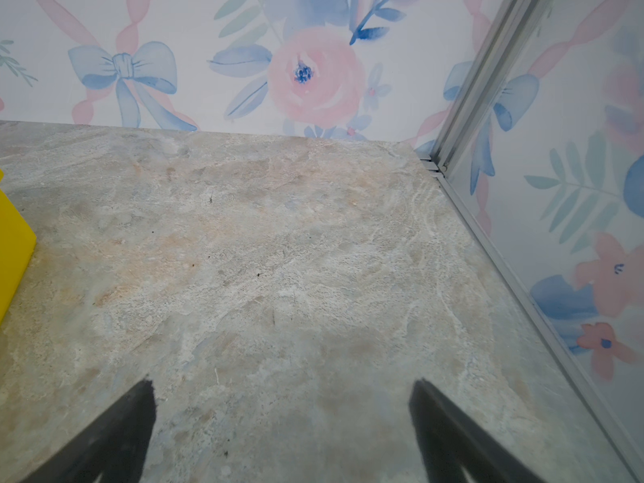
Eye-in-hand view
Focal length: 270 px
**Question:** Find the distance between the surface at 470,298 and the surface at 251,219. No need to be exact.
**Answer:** The distance is about 23 cm.

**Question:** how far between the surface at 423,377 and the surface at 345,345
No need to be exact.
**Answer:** The distance is about 6 cm.

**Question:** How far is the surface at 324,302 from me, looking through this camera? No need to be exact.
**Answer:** I'd estimate 25 cm.

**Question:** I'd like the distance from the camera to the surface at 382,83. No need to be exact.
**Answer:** Roughly 41 cm from the viewpoint.

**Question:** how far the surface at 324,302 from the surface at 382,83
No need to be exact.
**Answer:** I get 33 cm.

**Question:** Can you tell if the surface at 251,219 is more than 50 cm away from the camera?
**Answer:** nope

